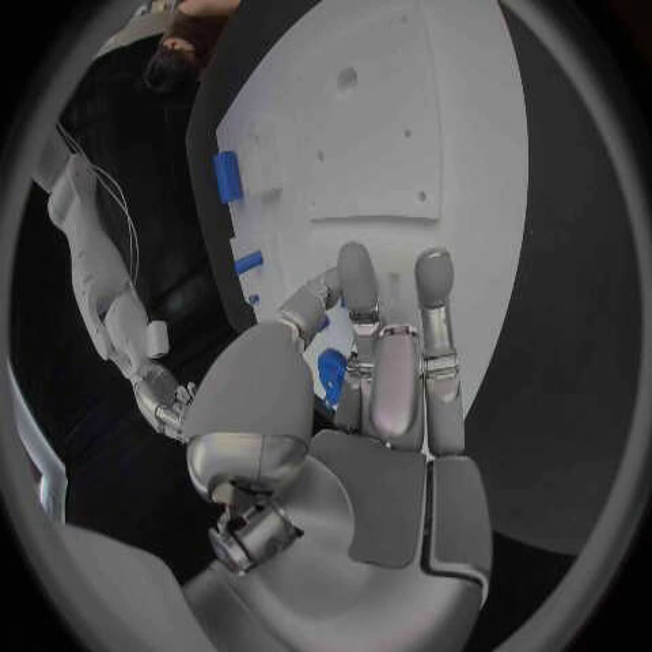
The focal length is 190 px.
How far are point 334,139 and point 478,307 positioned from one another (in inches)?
5.46

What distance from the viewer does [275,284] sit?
244 millimetres

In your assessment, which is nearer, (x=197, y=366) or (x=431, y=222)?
(x=431, y=222)

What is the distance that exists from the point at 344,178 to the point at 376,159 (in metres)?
0.029

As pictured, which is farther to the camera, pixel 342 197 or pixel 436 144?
pixel 342 197

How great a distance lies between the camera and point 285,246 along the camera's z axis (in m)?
0.207

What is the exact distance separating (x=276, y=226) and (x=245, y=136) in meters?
0.099

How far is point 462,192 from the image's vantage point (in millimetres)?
80

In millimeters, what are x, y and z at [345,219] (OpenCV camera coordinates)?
(12, -71, 141)

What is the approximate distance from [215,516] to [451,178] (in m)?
0.937

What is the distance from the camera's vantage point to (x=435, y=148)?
0.074 m

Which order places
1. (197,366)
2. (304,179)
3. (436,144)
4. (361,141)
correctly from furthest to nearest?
1. (197,366)
2. (304,179)
3. (361,141)
4. (436,144)

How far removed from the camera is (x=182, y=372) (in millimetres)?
1054

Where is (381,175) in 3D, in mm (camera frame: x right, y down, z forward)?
(33, -80, 102)

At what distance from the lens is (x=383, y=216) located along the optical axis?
4.69 inches

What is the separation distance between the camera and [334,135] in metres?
0.108

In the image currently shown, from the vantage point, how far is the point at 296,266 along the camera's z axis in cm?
20.7

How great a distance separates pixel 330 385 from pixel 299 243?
0.468 feet

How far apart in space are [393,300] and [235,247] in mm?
284

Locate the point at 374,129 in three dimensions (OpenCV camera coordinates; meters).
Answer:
(0.028, -0.102, 0.090)

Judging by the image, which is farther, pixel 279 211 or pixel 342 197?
pixel 279 211

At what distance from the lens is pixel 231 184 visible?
0.210 m

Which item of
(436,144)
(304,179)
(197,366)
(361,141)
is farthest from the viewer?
(197,366)
